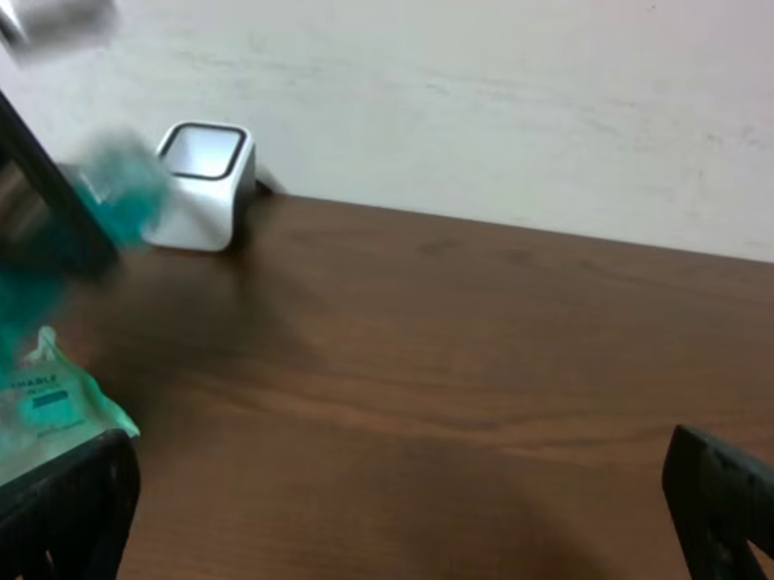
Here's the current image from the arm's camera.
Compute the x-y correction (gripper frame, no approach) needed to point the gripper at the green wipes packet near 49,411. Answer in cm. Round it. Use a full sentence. In the gripper frame, pointing the fingers straight at the green wipes packet near 49,411 calls for a shift of 18 cm left and 10 cm down.
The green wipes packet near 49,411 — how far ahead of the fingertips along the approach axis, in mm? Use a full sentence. Moving straight along its axis, the tool tip reaches the level of the green wipes packet near 49,411 after 141 mm.
